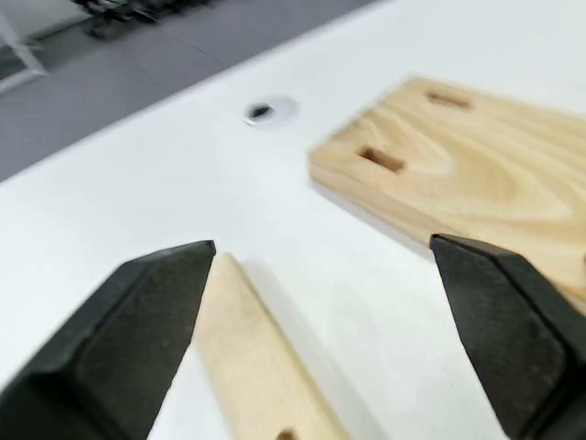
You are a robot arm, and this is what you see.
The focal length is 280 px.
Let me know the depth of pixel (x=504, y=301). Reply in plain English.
Looking through the camera, pixel (x=504, y=301) is about 6.3 cm away.
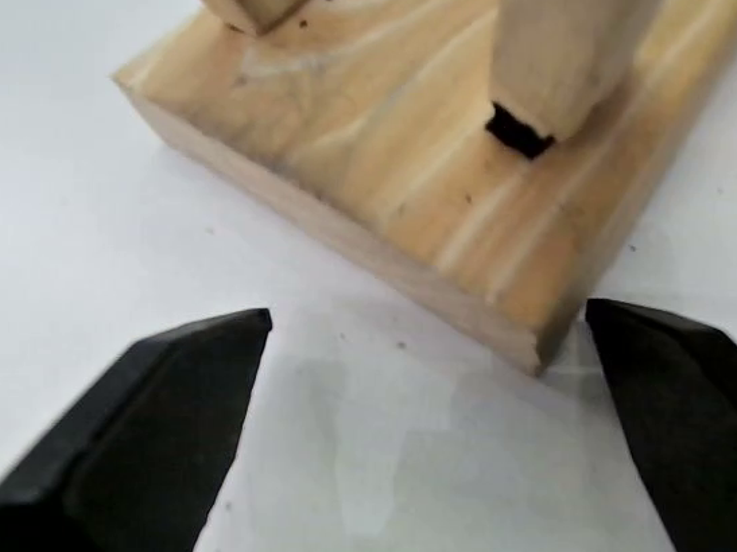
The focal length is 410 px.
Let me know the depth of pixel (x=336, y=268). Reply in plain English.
Looking through the camera, pixel (x=336, y=268) is about 12.3 cm away.
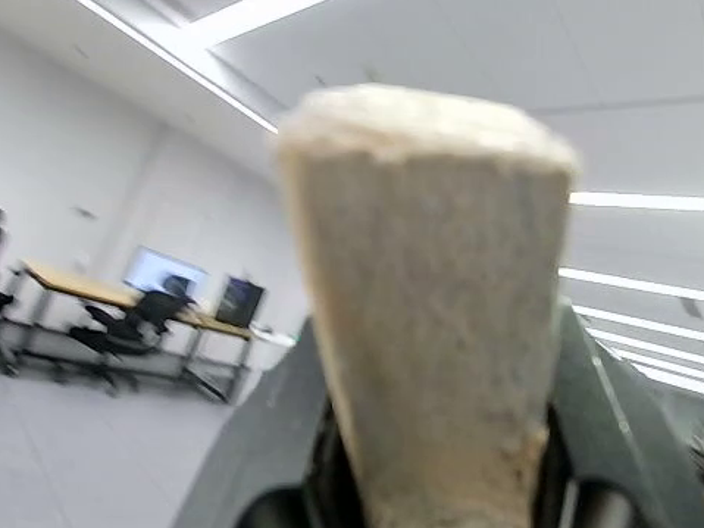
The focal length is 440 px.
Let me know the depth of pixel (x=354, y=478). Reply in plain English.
Looking through the camera, pixel (x=354, y=478) is about 6.1 cm away.
